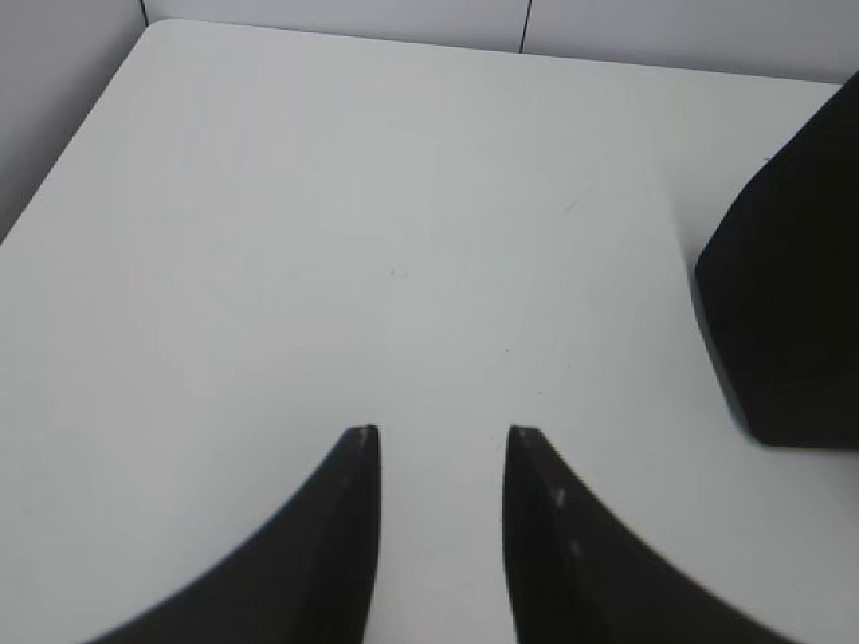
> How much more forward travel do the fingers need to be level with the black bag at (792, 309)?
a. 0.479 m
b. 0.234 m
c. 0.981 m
b
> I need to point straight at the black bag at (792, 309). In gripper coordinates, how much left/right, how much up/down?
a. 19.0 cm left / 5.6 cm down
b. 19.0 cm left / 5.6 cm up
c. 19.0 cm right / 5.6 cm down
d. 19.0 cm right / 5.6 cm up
c
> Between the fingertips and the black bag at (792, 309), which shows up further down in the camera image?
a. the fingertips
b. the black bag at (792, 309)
a
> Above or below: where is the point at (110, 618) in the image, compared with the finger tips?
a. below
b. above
a
